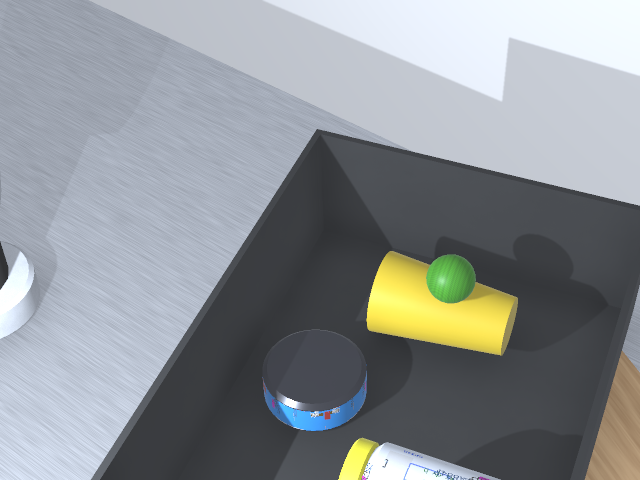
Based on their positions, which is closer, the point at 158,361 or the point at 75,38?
the point at 158,361

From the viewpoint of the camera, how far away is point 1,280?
0.999 metres

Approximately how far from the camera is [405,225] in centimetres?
104.3

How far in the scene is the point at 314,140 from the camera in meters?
1.002

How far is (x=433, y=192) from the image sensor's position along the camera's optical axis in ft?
3.288

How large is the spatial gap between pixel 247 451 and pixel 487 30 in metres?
0.666

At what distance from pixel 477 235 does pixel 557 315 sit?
0.325ft

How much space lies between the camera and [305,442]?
3.000 feet

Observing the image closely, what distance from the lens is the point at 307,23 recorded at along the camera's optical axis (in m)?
1.557

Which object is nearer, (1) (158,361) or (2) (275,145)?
(1) (158,361)

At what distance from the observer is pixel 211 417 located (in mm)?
928

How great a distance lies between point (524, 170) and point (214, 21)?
531 mm

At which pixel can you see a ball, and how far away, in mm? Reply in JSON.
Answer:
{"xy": [450, 278], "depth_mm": 903}

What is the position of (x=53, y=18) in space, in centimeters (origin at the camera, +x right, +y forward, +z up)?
(-32.0, 136.8, 26.6)

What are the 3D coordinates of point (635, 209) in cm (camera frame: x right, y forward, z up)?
(25.7, 92.8, 2.5)

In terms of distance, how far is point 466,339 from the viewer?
938 mm

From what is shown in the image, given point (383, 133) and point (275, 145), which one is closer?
point (275, 145)

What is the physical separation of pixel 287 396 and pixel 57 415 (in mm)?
197
